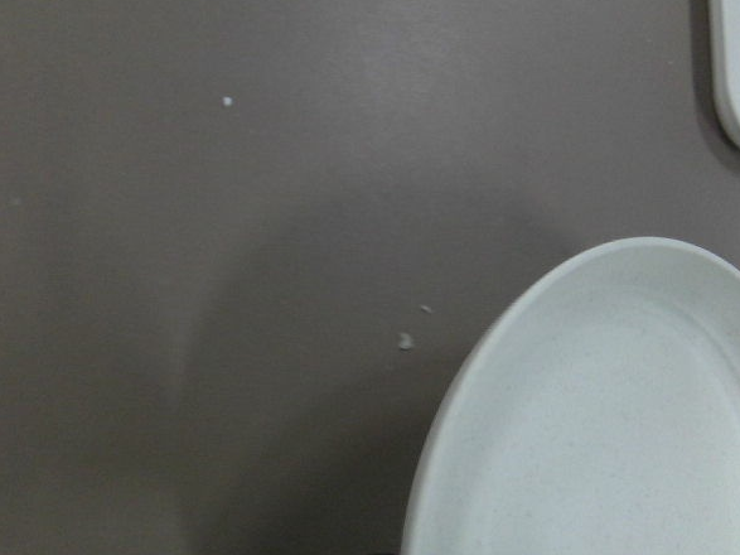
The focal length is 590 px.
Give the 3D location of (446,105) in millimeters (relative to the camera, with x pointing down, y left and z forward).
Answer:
(-70, -31, 240)

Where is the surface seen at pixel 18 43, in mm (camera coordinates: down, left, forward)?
(-71, 106, 175)

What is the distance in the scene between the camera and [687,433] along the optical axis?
219 mm

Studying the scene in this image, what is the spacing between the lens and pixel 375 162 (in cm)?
22.1

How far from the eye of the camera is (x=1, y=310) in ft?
0.54

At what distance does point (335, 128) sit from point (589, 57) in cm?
14.1

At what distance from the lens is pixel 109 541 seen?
6.46 inches

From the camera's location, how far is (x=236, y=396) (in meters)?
0.19

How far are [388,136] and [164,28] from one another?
8.7 cm

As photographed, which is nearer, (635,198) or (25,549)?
(25,549)

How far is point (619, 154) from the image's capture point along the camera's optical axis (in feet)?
0.91

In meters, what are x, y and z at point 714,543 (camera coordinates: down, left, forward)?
(0.101, -0.130, 0.223)

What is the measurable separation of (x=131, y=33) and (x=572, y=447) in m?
0.20

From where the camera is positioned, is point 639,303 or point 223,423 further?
point 639,303

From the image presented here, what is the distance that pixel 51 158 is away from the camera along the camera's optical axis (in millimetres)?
174

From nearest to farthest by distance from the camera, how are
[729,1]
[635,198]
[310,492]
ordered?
[310,492] → [635,198] → [729,1]

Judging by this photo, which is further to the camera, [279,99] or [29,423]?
[279,99]

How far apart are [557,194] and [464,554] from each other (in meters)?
0.15

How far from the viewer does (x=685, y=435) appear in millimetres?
219

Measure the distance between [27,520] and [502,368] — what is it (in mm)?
141

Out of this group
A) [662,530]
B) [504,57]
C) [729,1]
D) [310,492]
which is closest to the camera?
[310,492]

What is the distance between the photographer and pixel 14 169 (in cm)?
16.9

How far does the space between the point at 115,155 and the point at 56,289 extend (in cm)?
4.5
